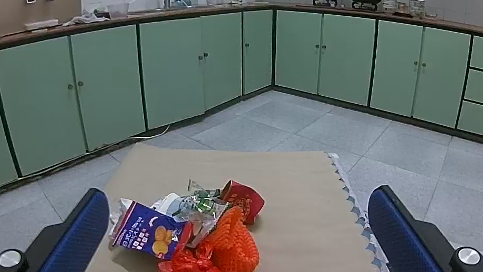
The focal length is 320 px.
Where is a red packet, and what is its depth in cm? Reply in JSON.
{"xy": [242, 195], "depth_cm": 55.8}
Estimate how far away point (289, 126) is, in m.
2.210
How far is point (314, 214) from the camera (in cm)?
59.4
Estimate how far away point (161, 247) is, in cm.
43.8
